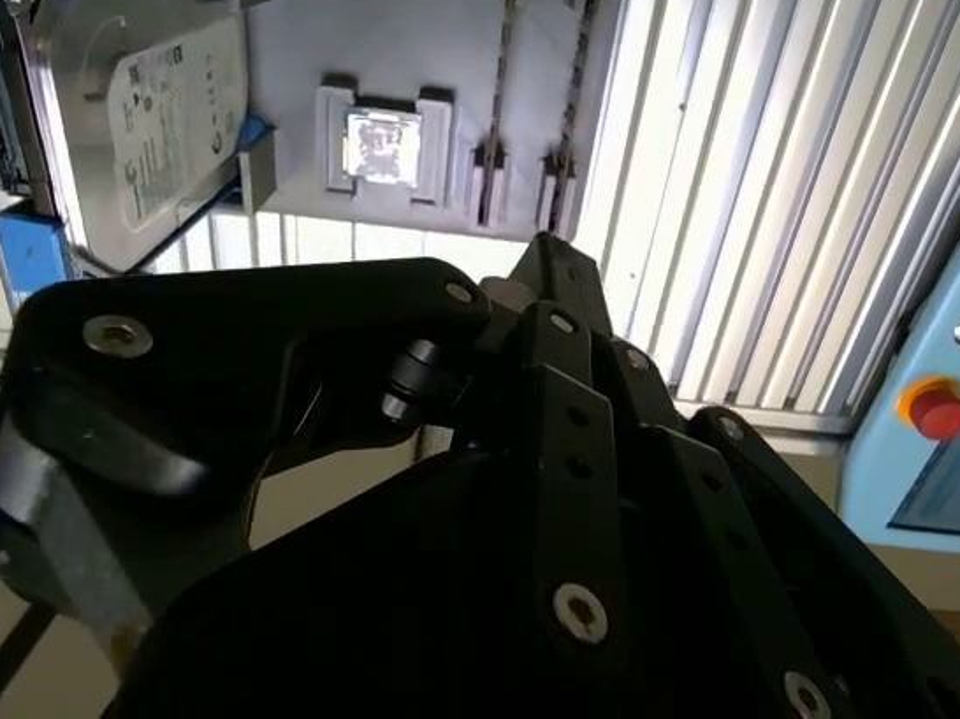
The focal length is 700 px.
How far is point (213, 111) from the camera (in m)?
0.295
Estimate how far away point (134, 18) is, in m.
0.229
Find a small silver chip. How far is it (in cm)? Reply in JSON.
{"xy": [382, 137], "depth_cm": 33.7}
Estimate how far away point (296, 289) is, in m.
0.095
